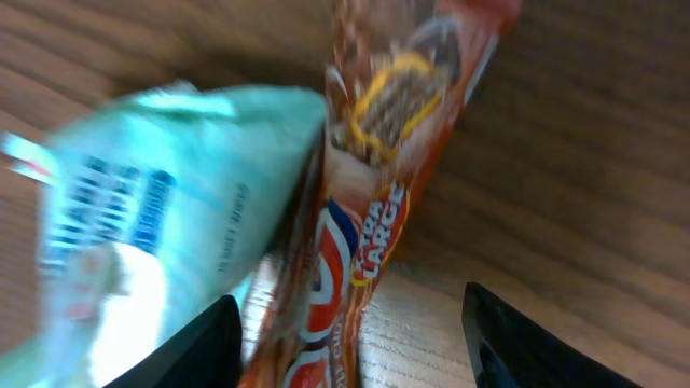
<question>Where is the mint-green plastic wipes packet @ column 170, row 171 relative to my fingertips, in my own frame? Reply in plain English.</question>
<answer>In the tool frame, the mint-green plastic wipes packet @ column 170, row 171 is offset from the fingertips by 38 mm to the left, 43 mm up and 1 mm forward.</answer>
